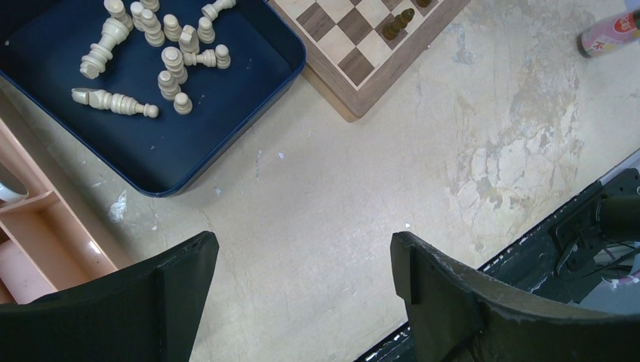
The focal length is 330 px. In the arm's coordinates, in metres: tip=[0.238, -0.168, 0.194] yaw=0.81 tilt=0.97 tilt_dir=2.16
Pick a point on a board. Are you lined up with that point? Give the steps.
Board: at (356, 60)
Going straight down, the gripper lands at: (259, 226)
Gap right in the picture ≈ 0.090 m
Gap up in the picture ≈ 0.170 m
Picture right, in the arm's axes = (cos(yaw), sin(yaw)) = (cos(0.81), sin(0.81)) = (0.689, 0.724)
Picture up, in the arm's axes = (-sin(yaw), cos(yaw)) = (-0.724, 0.689)
Move = gap right · picture right + gap up · picture up = 0.090 · (0.689, 0.724) + 0.170 · (-0.724, 0.689) = (-0.061, 0.182) m
Goal = tip + move = (0.238, -0.168) + (-0.061, 0.182) = (0.177, 0.014) m
Length of the move = √((-0.061)² + 0.182²) = 0.192 m
Lined up (within 0.02 m)? 0.192 ≥ 0.02, so no
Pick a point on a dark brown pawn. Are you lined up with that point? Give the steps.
Dark brown pawn: at (396, 26)
Going straight down, the gripper lands at: (259, 226)
Gap right in the picture ≈ 0.126 m
Gap up in the picture ≈ 0.204 m
Picture right, in the arm's axes = (cos(yaw), sin(yaw)) = (cos(0.81), sin(0.81)) = (0.689, 0.724)
Picture up, in the arm's axes = (-sin(yaw), cos(yaw)) = (-0.724, 0.689)
Move = gap right · picture right + gap up · picture up = 0.126 · (0.689, 0.724) + 0.204 · (-0.724, 0.689) = (-0.061, 0.232) m
Goal = tip + move = (0.238, -0.168) + (-0.061, 0.232) = (0.177, 0.064) m
Length of the move = √((-0.061)² + 0.232²) = 0.240 m
Lined up (within 0.02 m)? 0.240 ≥ 0.02, so no
